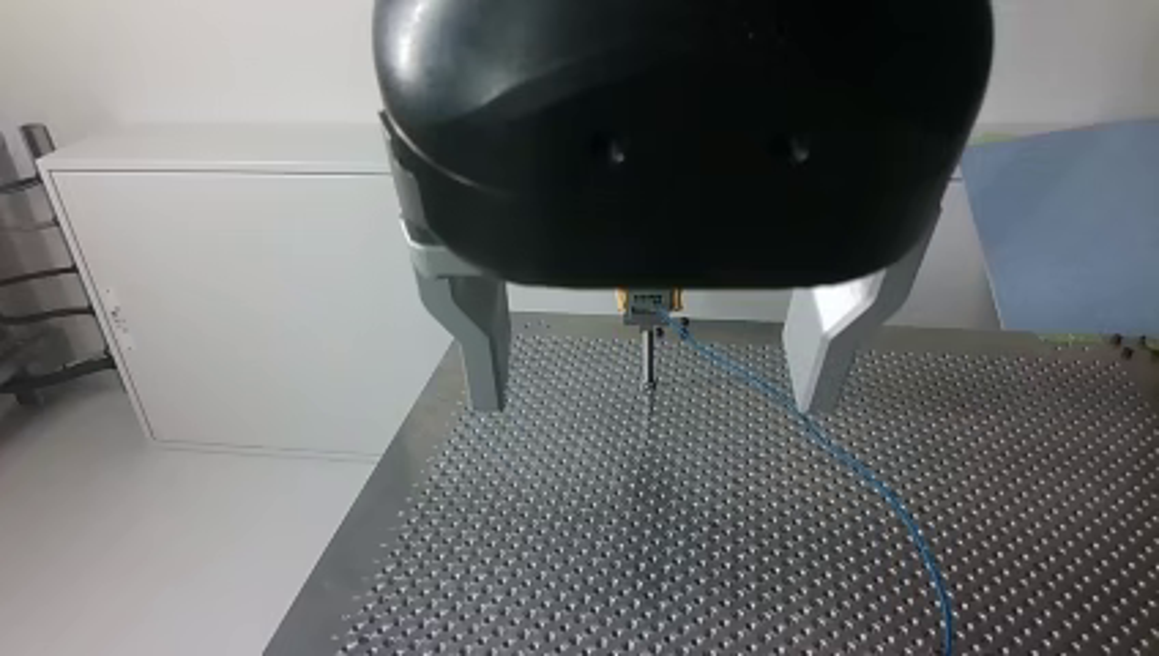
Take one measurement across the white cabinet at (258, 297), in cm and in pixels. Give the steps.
Actual span ≈ 74.8 cm
Edge pixels: (200, 124), (310, 450)
Span in pixels = √((310 - 200)² + (450 - 124)²) = 344 px
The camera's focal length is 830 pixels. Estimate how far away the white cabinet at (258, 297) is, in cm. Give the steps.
Depth = focal length · actual span / span in pixels = 830 · 74.8 / 344 = 180.5 cm
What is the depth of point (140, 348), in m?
1.858
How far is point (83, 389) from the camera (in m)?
2.240
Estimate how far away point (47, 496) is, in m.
1.856
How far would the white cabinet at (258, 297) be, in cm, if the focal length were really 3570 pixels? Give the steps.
Depth = focal length · actual span / span in pixels = 3570 · 74.8 / 344 = 776.3 cm
